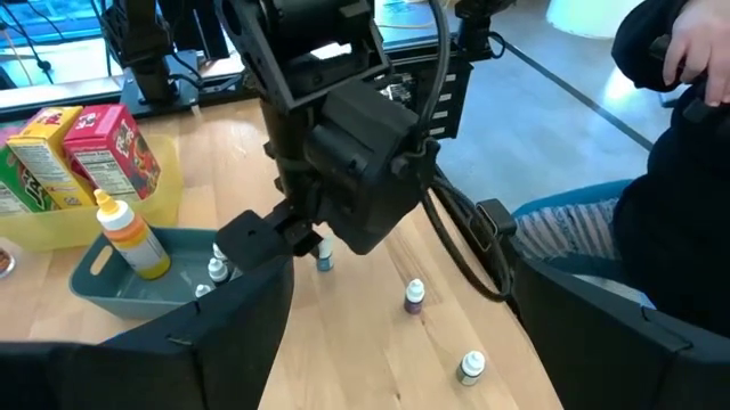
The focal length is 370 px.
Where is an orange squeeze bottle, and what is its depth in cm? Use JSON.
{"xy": [127, 237], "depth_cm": 35.9}
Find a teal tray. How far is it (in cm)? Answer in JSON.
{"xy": [98, 279], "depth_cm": 37.0}
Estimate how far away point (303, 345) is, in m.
0.36
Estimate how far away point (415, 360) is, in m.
0.35
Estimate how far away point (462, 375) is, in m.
0.33
